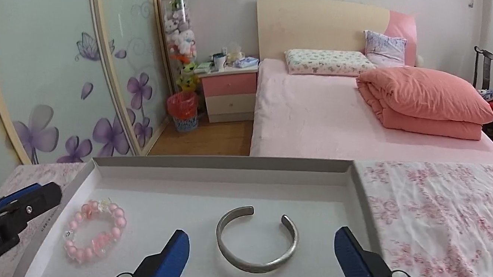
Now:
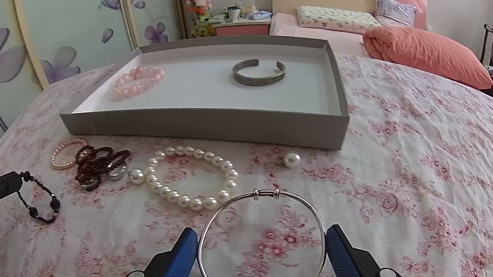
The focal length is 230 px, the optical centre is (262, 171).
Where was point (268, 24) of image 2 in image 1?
[256, 72]
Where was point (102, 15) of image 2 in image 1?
[81, 67]
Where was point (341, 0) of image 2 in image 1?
[330, 39]
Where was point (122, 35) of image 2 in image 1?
[103, 89]
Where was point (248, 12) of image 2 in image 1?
[234, 59]
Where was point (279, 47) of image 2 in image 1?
[283, 174]
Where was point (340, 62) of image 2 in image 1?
[367, 186]
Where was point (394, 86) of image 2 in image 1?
[437, 224]
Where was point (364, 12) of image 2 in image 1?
[354, 50]
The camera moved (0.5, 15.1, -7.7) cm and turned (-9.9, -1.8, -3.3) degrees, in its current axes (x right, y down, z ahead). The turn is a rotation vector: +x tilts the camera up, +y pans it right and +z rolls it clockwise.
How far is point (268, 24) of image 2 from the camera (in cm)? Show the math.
Match in image 1: (256, 72)
Lens distortion: too large to triangulate
Depth by eye ≈ 157.3 cm
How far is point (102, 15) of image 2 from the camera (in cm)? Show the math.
Match in image 1: (81, 67)
Lens distortion: too large to triangulate
Depth by eye ≈ 86.6 cm
